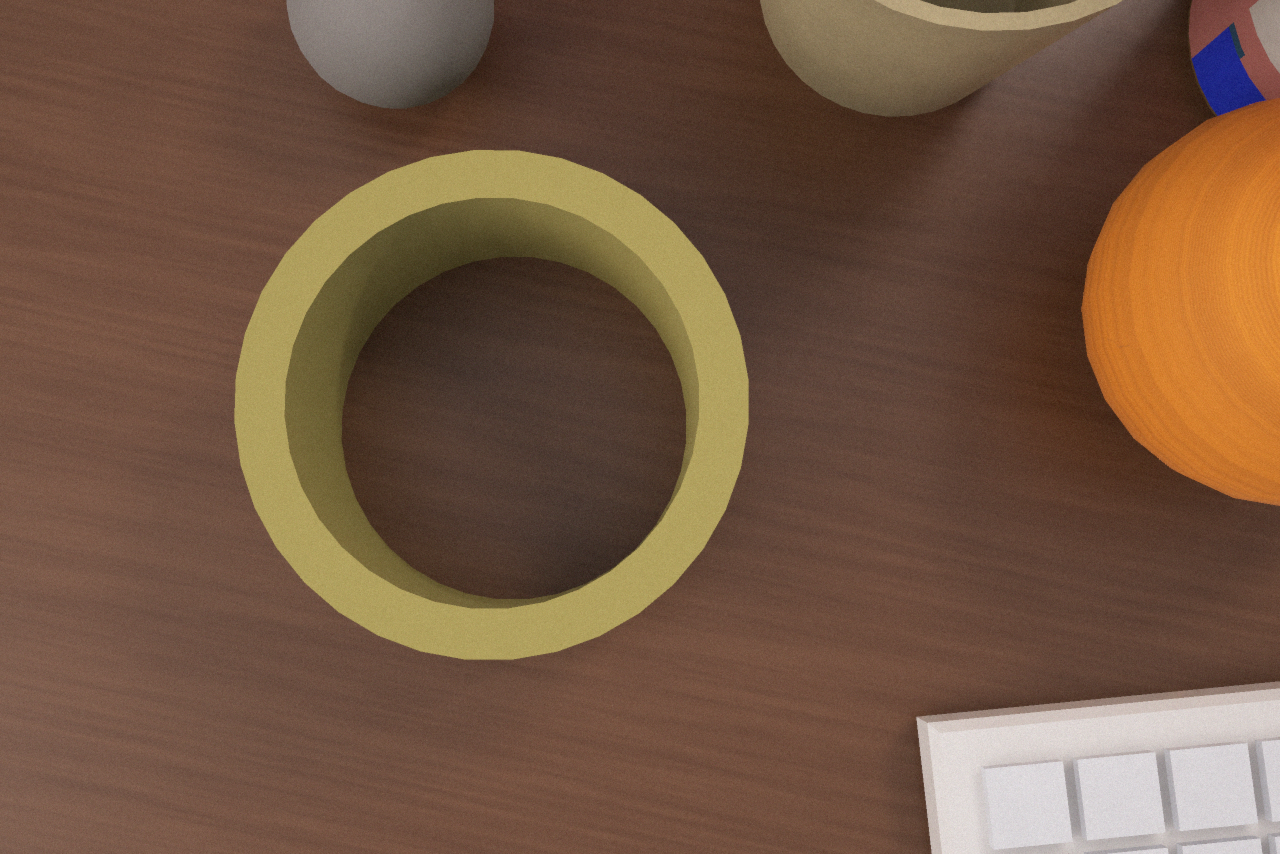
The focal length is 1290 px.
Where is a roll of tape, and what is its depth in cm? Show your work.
Position in the image: (378, 272)
Edges: (235, 404), (747, 404)
Size in the image = 747 − 235 = 512 px
Physical size ≈ 9.4 cm
Distance = focal length × physical size / size in the image = 1290 × 9.4 / 512 = 23.7 cm
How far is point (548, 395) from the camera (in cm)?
28.5
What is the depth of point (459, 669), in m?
0.28
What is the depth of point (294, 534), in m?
0.23
